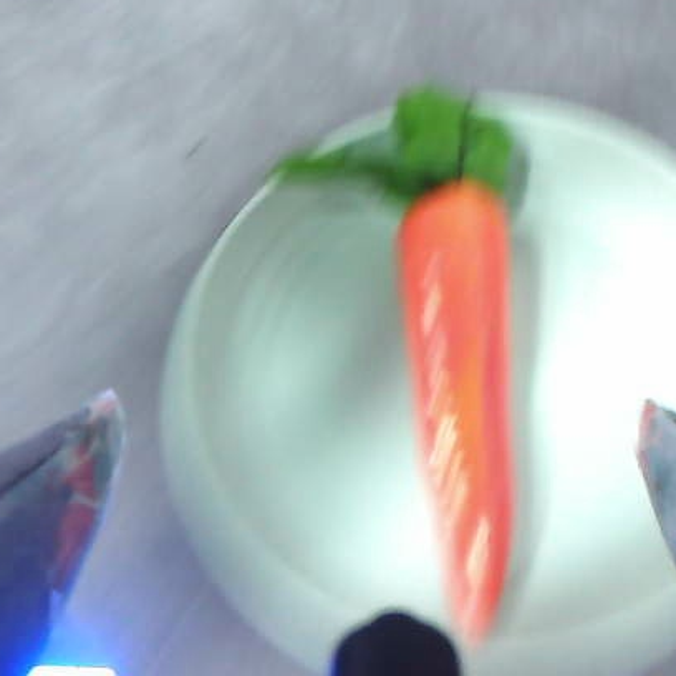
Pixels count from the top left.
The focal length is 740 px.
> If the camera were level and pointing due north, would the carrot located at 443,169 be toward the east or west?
east
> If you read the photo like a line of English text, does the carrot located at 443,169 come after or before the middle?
after
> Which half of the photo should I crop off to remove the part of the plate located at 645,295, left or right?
right
